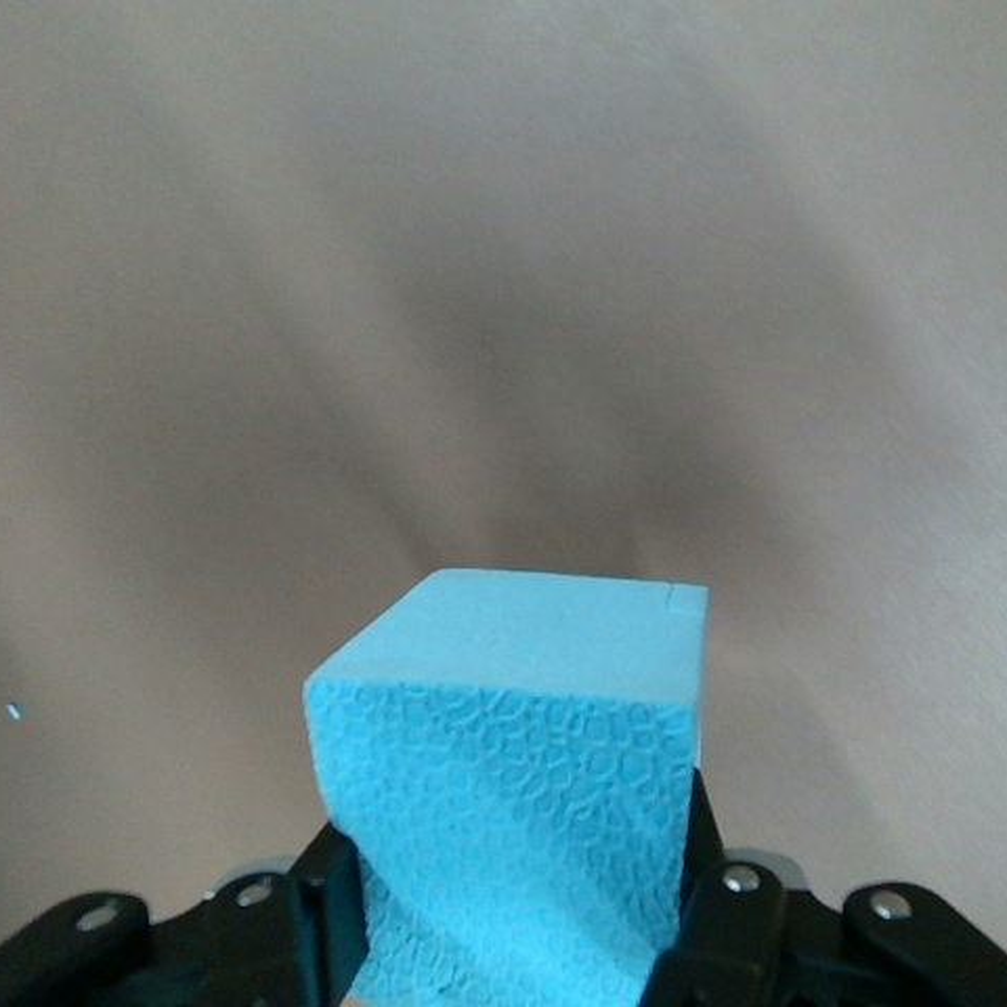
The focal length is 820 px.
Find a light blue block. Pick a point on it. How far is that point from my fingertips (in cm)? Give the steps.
Where the fingertips would meet: pixel (530, 802), depth ≈ 16.4 cm
Light blue block: pixel (502, 733), depth ≈ 11.9 cm
Forward = object depth − fingertip depth = 11.9 − 16.4 = -4.5 cm
Right of the fingertips ≈ -0.1 cm
Down from the fingertips ≈ -2.7 cm
Straight-line distance = √(forward² + right² + down²) = √((-4.5)² + (-0.1)² + (-2.7)²) = 5.2 cm
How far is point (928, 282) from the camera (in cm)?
21.2
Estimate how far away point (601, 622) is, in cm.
14.7
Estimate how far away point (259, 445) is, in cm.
27.5
